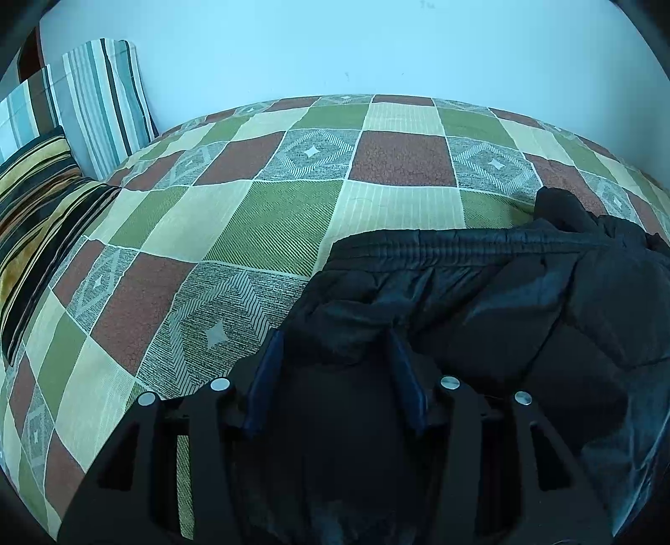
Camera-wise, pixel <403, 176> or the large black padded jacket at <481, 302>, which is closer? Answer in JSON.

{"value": "large black padded jacket at <481, 302>"}

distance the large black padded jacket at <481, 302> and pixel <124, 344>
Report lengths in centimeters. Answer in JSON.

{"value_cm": 23.9}

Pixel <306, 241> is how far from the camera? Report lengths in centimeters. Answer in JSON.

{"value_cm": 18.2}

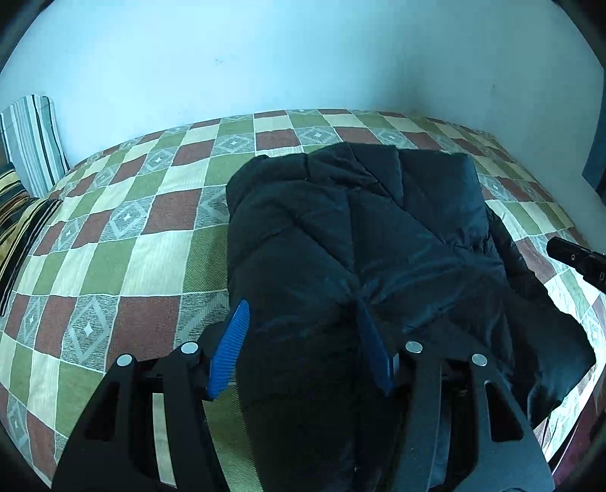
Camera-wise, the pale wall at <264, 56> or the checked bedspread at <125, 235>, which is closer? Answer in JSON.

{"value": "checked bedspread"}

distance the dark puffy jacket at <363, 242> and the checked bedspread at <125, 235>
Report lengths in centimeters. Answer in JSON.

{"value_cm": 37.0}

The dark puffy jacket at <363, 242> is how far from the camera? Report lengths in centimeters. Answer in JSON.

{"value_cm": 16.1}

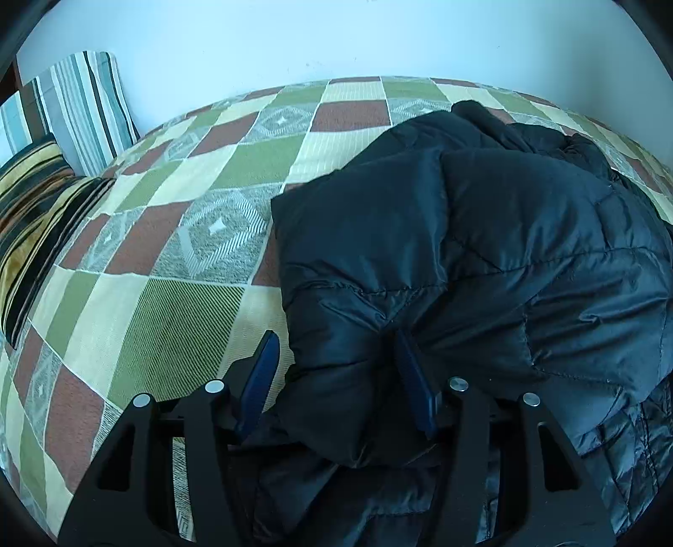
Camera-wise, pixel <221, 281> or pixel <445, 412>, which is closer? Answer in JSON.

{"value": "pixel <445, 412>"}

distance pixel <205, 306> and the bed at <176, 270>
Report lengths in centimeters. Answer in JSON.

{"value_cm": 5.2}

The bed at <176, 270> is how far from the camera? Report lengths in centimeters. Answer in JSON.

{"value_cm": 17.7}

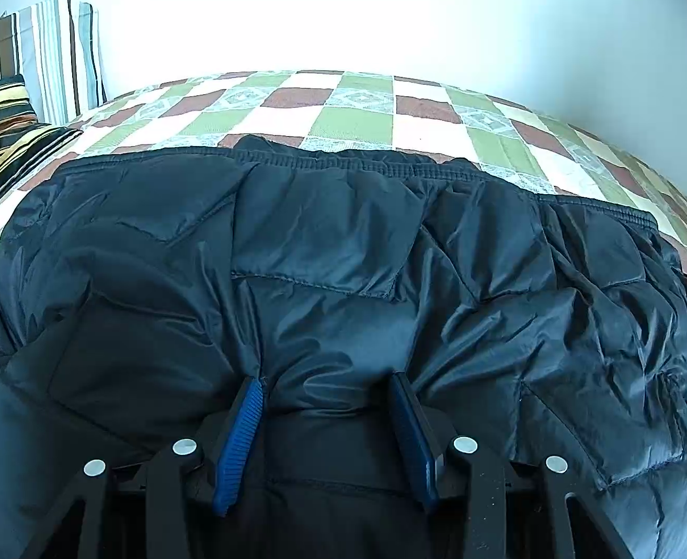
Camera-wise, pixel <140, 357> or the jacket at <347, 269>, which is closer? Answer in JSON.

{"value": "pixel <140, 357>"}

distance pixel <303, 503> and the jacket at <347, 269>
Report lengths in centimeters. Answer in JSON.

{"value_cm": 9.1}

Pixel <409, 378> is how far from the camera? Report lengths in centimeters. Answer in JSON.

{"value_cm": 11.4}

